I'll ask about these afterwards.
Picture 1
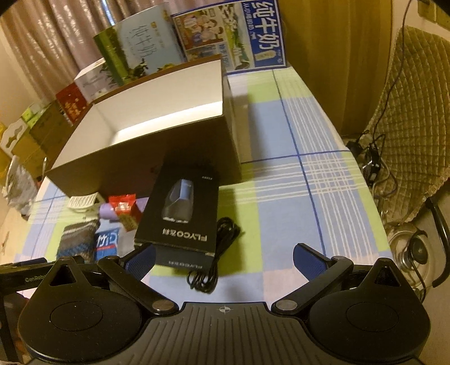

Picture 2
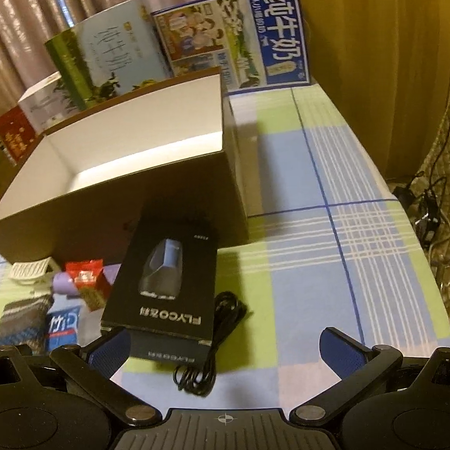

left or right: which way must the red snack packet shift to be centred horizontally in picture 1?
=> right
